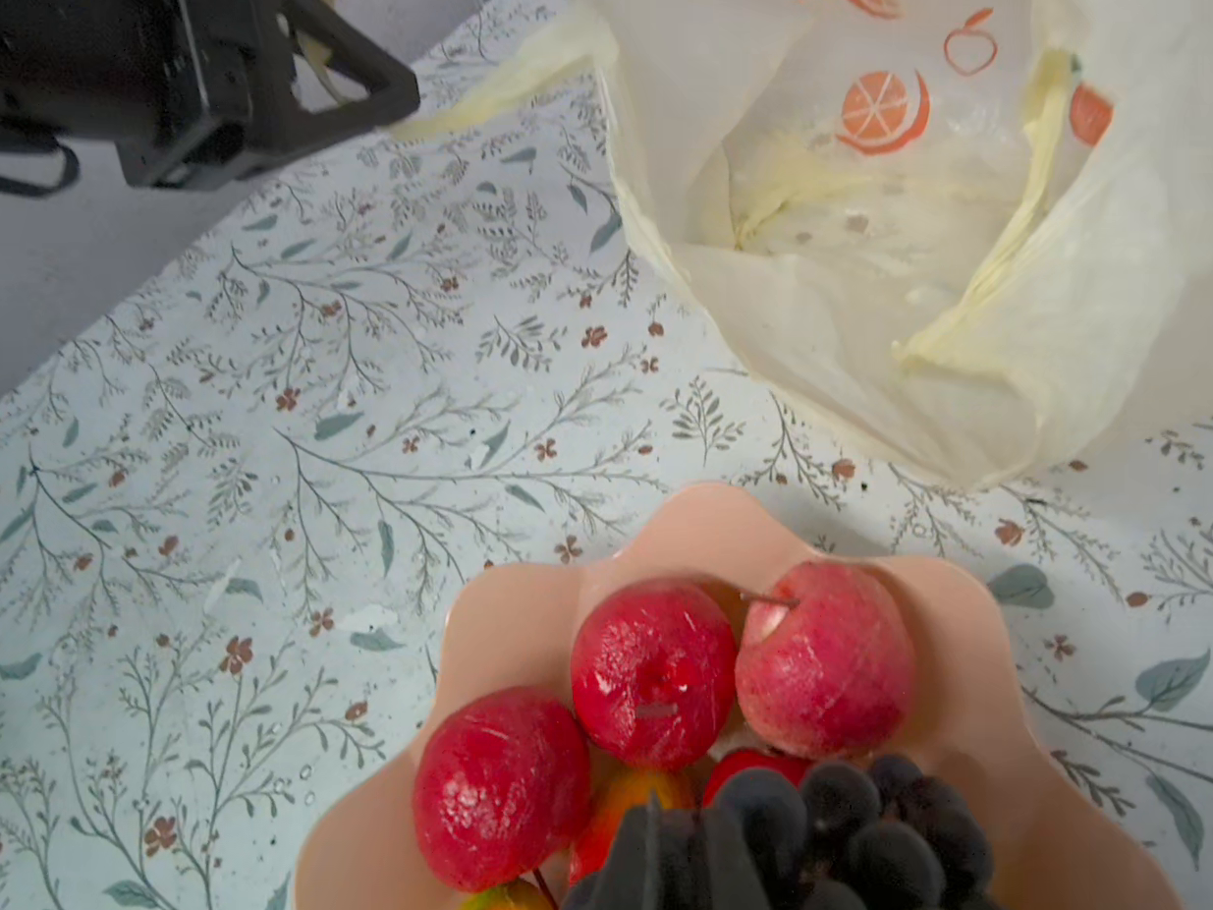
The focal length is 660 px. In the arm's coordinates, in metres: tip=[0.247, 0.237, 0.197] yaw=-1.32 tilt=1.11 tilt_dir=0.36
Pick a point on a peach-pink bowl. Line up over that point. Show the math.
Peach-pink bowl: at (1090, 893)
Where the gripper would land: (683, 850)
Error right in the picture ≈ 0.089 m
Error up in the picture ≈ 0.007 m (as if seen from straight overhead; perspective puts the point's pixel below the landing spot)
Picture right, in the arm's axes = (cos(yaw), sin(yaw)) = (cos(-1.32), sin(-1.32)) = (0.248, -0.969)
Picture up, in the arm's axes = (-sin(yaw), cos(yaw)) = (0.969, 0.248)
Move = error right × picture right + error up × picture up = 0.089 × (0.248, -0.969) + 0.007 × (0.969, 0.248) = (0.029, -0.085) m
Target = tip + move = (0.247, 0.237) + (0.029, -0.085) = (0.276, 0.152) m
Distance to move = √(0.029² + (-0.085)²) = 0.090 m
Lined up already (within 0.02 m)? 0.090 ≥ 0.02, so no
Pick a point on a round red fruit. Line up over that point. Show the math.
Round red fruit: at (501, 787)
Where the gripper would land: (683, 850)
Error right in the picture ≈ -0.082 m
Error up in the picture ≈ 0.034 m
Picture right, in the arm's axes = (cos(yaw), sin(yaw)) = (cos(-1.32), sin(-1.32)) = (0.248, -0.969)
Picture up, in the arm's axes = (-sin(yaw), cos(yaw)) = (0.969, 0.248)
Move = error right × picture right + error up × picture up = -0.082 × (0.248, -0.969) + 0.034 × (0.969, 0.248) = (0.013, 0.088) m
Target = tip + move = (0.247, 0.237) + (0.013, 0.088) = (0.260, 0.325) m
Distance to move = √(0.013² + 0.088²) = 0.089 m
Lined up already (within 0.02 m)? 0.089 ≥ 0.02, so no
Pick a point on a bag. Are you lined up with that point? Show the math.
Bag: at (1012, 296)
Where the gripper would land: (683, 850)
Error right in the picture ≈ 0.099 m
Error up in the picture ≈ 0.162 m
Picture right, in the arm's axes = (cos(yaw), sin(yaw)) = (cos(-1.32), sin(-1.32)) = (0.248, -0.969)
Picture up, in the arm's axes = (-sin(yaw), cos(yaw)) = (0.969, 0.248)
Move = error right × picture right + error up × picture up = 0.099 × (0.248, -0.969) + 0.162 × (0.969, 0.248) = (0.182, -0.056) m
Target = tip + move = (0.247, 0.237) + (0.182, -0.056) = (0.429, 0.181) m
Distance to move = √(0.182² + (-0.056)²) = 0.190 m
Lined up (within 0.02 m)? 0.190 ≥ 0.02, so no
